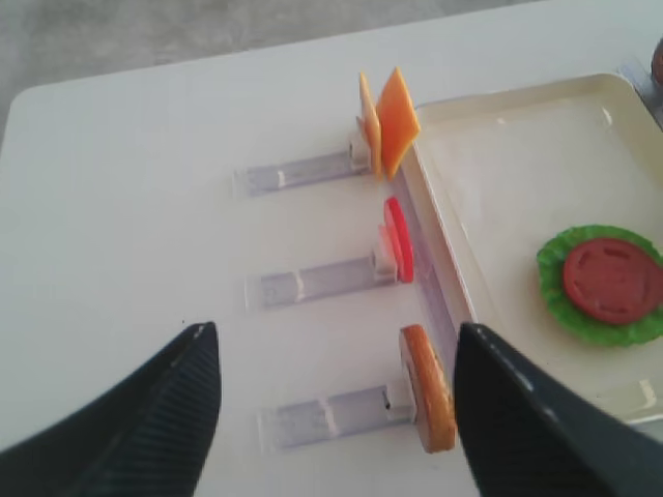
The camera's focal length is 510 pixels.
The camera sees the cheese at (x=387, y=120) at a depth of 20.4 inches.
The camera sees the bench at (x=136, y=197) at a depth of 22.1 inches.
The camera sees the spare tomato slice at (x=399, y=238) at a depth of 16.7 inches.
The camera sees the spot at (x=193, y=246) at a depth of 20.6 inches.
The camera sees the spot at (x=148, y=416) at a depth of 3.1 inches.
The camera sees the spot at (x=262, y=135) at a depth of 23.3 inches.
